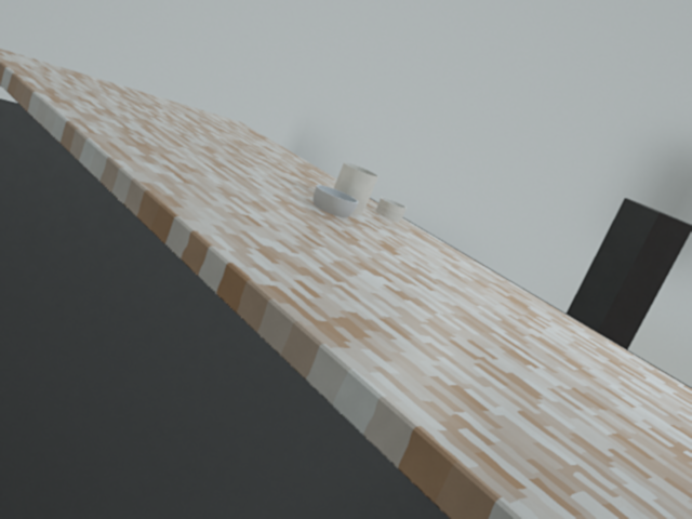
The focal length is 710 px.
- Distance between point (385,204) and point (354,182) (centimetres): 11 centimeters
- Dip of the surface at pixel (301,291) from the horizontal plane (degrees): 0 deg
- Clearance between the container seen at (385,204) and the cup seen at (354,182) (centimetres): 6 centimeters
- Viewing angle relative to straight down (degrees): 77 deg
